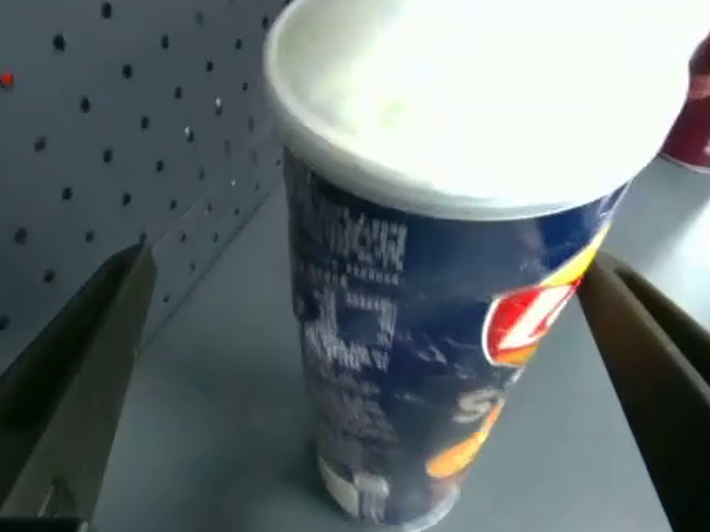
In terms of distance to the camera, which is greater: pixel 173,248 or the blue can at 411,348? Measured from the camera, the farther of pixel 173,248 and the blue can at 411,348 is pixel 173,248.
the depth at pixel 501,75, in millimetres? The range from the camera to pixel 501,75 is 86 mm.
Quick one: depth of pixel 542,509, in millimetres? Pixel 542,509 sits 240 mm from the camera.
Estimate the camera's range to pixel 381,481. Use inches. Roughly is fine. Measured from the camera, pixel 381,481 is 7 in away.
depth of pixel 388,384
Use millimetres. The distance from the camera to pixel 388,384 is 130 mm.
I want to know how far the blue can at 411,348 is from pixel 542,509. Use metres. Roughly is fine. The 3D distance between the blue can at 411,348 and pixel 542,509 comes to 0.17 m.
